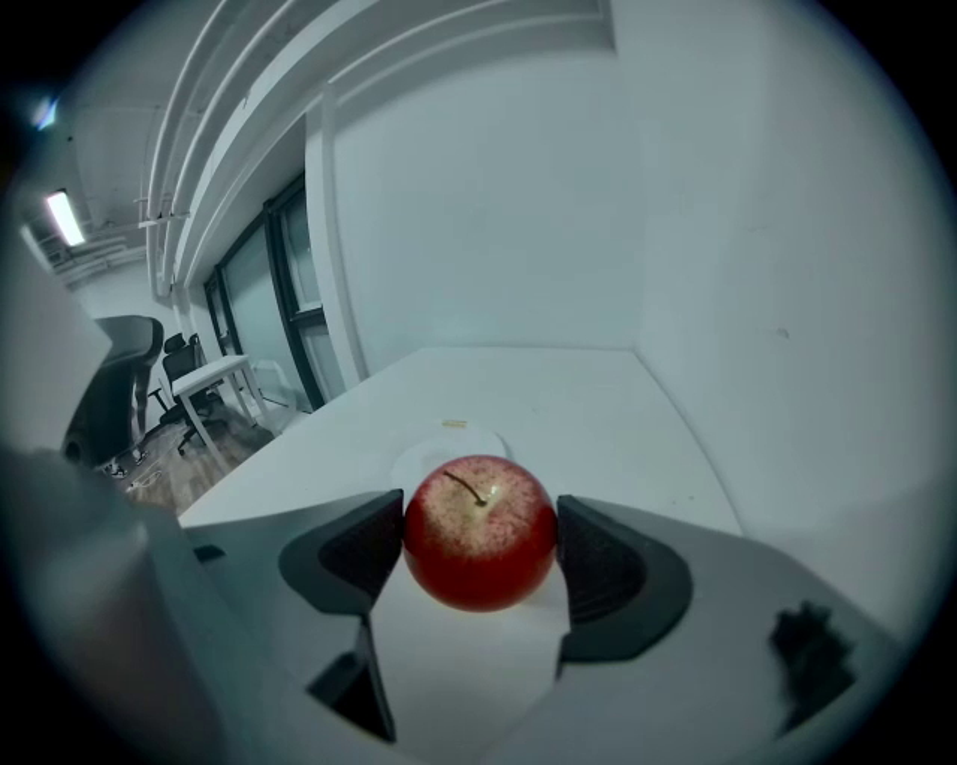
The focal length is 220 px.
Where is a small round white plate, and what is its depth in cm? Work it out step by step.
Pixel: (450, 440)
Endpoints: (392, 477), (489, 430)
Apparent size = √((489 − 392)² + (477 − 430)²) = 108 px
Physical size ≈ 12.8 cm
Distance = focal length × physical size ÷ apparent size = 220 × 12.8 ÷ 108 = 26.1 cm
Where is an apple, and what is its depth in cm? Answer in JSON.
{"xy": [480, 535], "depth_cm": 6.6}
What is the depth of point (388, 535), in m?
0.069
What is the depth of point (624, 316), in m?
0.477
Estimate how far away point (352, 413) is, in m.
0.361
